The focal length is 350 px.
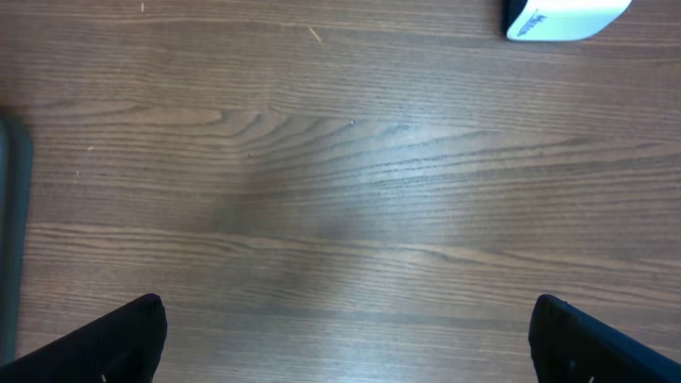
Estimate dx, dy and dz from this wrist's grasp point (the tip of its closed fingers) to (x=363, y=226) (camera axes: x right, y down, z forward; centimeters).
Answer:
(2.2, 0.0, 25.5)

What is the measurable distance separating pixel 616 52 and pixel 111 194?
53.4 cm

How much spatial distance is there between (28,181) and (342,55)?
34.0 centimetres

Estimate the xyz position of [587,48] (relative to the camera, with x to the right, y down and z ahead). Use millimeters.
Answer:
(250, -148, 349)

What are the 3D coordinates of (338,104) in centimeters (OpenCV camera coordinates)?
(-0.4, -8.8, 34.7)

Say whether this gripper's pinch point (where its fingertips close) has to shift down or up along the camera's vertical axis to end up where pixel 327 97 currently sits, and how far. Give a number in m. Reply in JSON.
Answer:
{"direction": "up", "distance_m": 0.129}

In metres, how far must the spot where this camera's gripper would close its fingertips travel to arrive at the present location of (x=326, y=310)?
0.271

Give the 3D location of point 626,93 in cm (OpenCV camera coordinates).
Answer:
(29.1, -10.3, 35.1)

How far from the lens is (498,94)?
1.144ft

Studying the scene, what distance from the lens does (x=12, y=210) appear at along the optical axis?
1.113 feet

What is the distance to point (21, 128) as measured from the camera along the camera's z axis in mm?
342

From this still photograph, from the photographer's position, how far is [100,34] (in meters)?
0.342

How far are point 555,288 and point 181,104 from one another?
426 millimetres

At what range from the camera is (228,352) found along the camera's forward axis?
13.86 inches

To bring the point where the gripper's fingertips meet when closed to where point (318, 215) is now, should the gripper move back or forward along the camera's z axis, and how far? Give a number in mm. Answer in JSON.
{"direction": "forward", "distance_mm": 254}

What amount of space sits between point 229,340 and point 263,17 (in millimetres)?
329

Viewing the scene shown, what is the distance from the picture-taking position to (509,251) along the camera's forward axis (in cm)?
35.3

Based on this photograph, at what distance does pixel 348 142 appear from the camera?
348 mm

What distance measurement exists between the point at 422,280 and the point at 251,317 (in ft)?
0.586

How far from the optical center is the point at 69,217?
346mm

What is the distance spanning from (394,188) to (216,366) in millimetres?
257

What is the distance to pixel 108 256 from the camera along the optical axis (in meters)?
0.348
